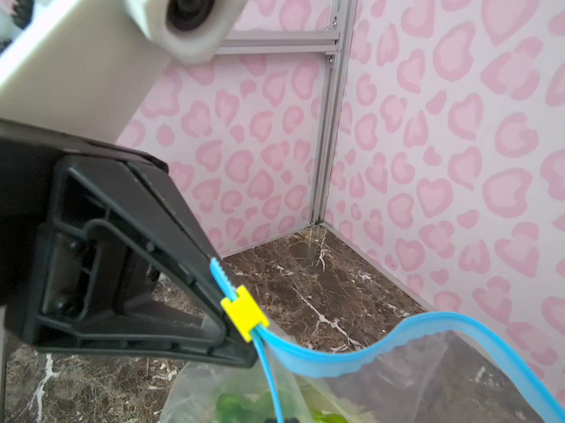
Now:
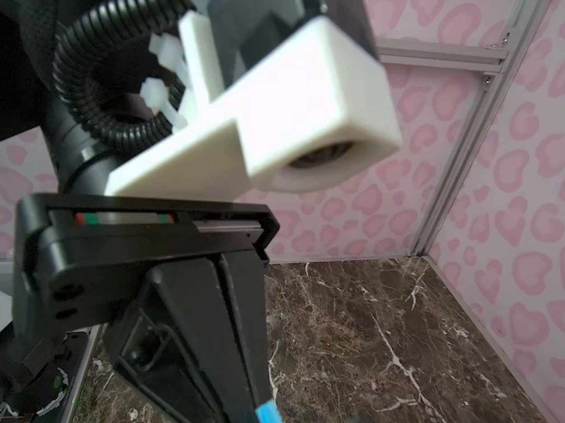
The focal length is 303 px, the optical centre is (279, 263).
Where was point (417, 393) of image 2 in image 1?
[346, 338]
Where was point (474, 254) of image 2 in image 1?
[359, 209]
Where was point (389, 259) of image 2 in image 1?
[293, 234]
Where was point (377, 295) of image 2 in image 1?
[291, 269]
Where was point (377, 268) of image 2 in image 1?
[285, 244]
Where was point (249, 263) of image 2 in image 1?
moved
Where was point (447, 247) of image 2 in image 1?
[337, 209]
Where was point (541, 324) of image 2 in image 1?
[418, 249]
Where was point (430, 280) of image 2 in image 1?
[331, 241]
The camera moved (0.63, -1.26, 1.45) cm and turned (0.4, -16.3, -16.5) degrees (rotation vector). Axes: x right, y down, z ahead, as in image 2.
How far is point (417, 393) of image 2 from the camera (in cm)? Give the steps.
Match in image 1: (346, 338)
Lens distortion: small, but non-square pixels can throw off triangulation
Depth: about 48.6 cm
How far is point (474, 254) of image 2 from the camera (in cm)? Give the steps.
Match in image 1: (359, 209)
Lens distortion: small
Corrected for the turn = (359, 209) rotated by (-0.4, 16.3, 16.5) degrees = (475, 246)
Disparity in y = 246 - 254 = -8 px, too small to triangulate
Depth: about 64.4 cm
